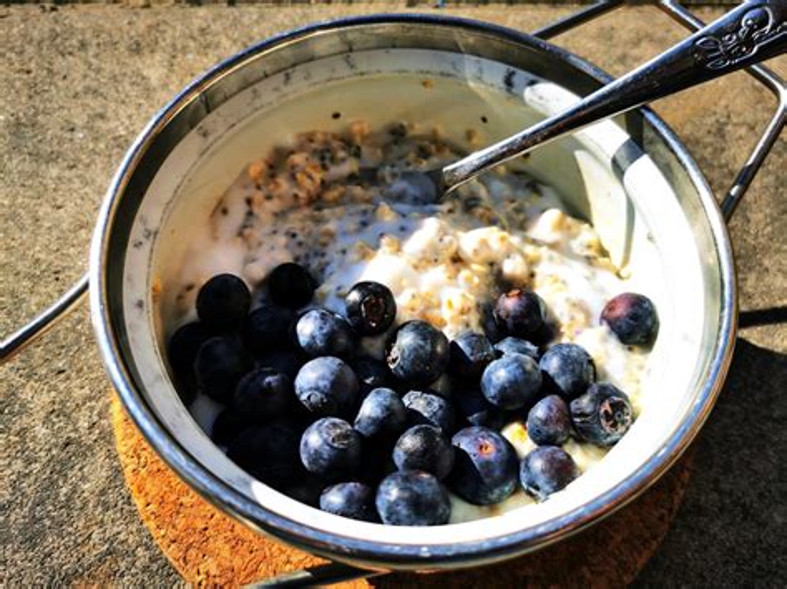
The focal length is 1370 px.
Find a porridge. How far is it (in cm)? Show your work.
Pixel: (414, 335)
Endpoints: (181, 276), (640, 389)
Size in pixels = √((640 − 181)² + (389 − 276)²) = 473 px
Actual size ≈ 10.7 cm
Distance = focal length × actual size ÷ size in pixels = 1370 × 10.7 ÷ 473 = 31.0 cm
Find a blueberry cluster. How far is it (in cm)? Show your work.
Pixel: (387, 400)
Endpoints: (171, 367), (623, 433)
Size in pixels = √((623 − 171)² + (433 − 367)²) = 457 px
Actual size ≈ 10.0 cm
Distance = focal length × actual size ÷ size in pixels = 1370 × 10.0 ÷ 457 = 30.0 cm
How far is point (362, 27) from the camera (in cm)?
31.8
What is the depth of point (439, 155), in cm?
34.5
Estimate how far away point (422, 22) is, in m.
0.319
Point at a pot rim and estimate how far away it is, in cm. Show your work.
Pixel: (359, 546)
Endpoints: (90, 297), (718, 387)
Size in pixels = √((718 − 90)² + (387 − 297)²) = 634 px
Actual size ≈ 11.9 cm
Distance = focal length × actual size ÷ size in pixels = 1370 × 11.9 ÷ 634 = 25.7 cm
